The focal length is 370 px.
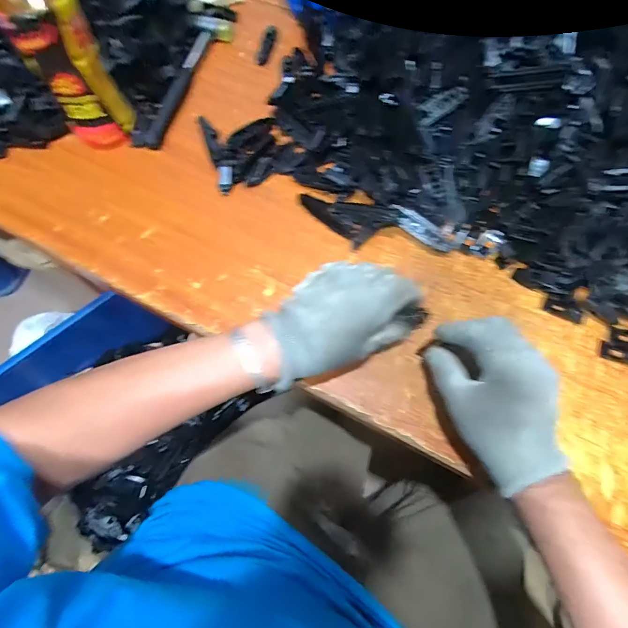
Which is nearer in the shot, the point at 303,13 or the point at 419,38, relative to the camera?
the point at 419,38

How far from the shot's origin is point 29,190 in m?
0.42

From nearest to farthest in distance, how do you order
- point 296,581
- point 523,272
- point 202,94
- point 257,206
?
point 296,581 < point 523,272 < point 257,206 < point 202,94

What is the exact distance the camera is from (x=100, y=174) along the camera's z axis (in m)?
0.44

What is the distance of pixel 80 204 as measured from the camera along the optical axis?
1.384 ft

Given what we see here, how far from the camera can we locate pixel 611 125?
364 millimetres

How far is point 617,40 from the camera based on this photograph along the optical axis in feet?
1.31

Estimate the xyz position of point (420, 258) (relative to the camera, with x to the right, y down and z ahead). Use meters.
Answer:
(0.117, -0.061, 0.405)

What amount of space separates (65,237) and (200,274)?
0.16 metres

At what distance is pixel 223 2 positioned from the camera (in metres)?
0.57

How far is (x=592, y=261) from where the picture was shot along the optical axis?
0.37 meters

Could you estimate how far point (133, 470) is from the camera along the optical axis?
69.6 centimetres

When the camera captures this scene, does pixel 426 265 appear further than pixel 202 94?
No

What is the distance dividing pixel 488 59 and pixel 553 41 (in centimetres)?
7.4

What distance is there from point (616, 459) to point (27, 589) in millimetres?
435

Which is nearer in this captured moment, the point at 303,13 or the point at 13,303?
the point at 303,13

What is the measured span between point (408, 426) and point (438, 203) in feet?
0.78

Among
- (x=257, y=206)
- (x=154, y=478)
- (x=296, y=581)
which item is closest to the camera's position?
(x=296, y=581)

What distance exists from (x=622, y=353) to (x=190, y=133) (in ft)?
1.79

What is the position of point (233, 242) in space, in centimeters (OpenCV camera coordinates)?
(-9.1, -8.1, 41.6)

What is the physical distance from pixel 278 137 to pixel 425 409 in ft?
1.20

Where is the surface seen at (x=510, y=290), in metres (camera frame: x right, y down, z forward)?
(0.209, -0.025, 0.391)

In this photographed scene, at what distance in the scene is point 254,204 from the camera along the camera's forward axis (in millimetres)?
437
